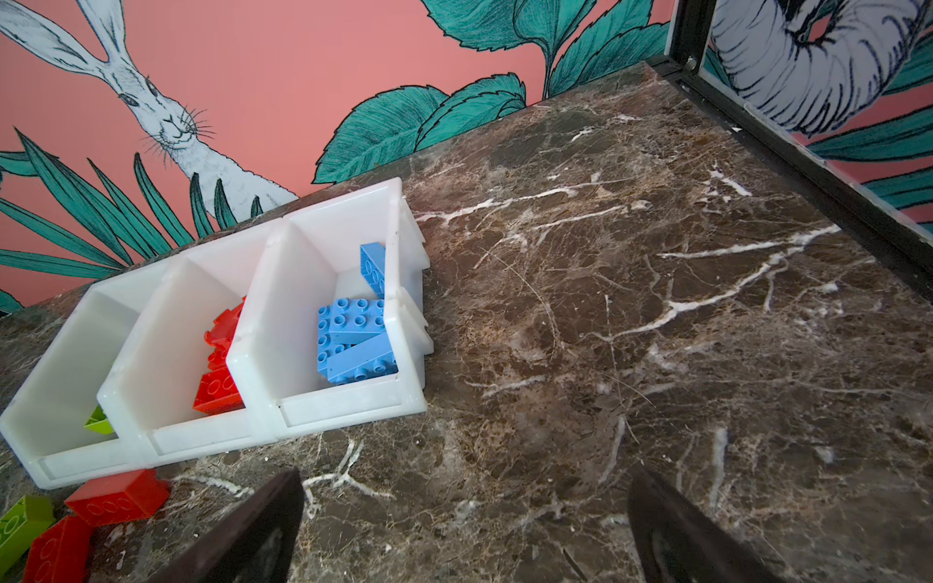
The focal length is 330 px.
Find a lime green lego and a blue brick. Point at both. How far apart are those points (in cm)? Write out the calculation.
Lime green lego: pixel (98, 428), depth ≈ 29.6 cm
Blue brick: pixel (371, 251), depth ≈ 31.2 cm
Difference across the image ≈ 28.7 cm
Depth difference = 31.2 - 29.6 = 1.6 cm
Distance = √(difference across the image² + depth difference²) = √(28.7² + 1.6²) = 28.7 cm
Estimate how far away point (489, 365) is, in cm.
25.7
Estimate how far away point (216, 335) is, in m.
0.306
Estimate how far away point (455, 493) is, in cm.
21.7
